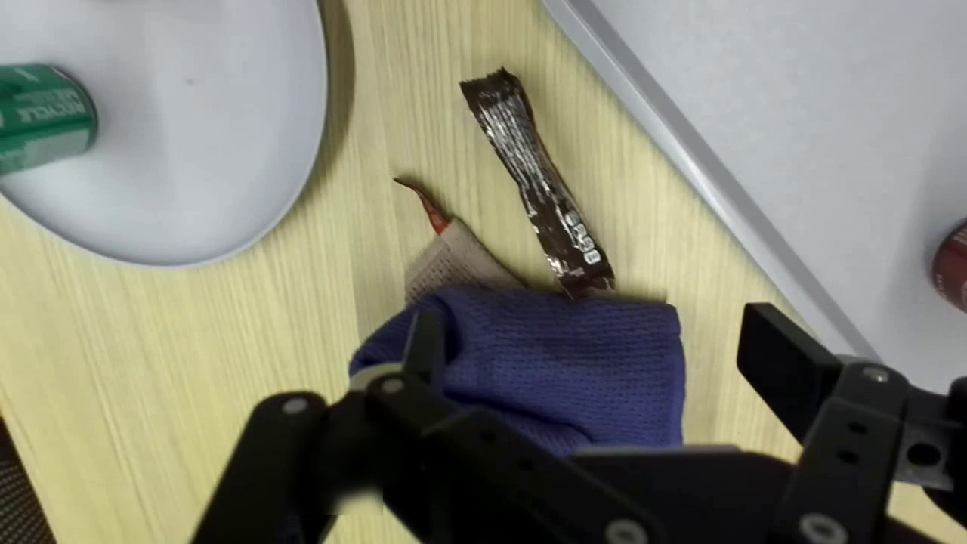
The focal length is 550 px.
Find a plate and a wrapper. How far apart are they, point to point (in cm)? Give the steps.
Plate: pixel (220, 166), depth ≈ 34.5 cm
Wrapper: pixel (539, 185), depth ≈ 29.3 cm
Offset across the image ≈ 19.5 cm
Depth offset = 34.5 − 29.3 = 5.2 cm
Distance = √(offset across the image² + depth offset²) = √(19.5² + 5.2²) = 20.2 cm
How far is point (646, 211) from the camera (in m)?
0.320
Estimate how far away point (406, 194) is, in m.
0.338
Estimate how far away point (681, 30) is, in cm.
28.3
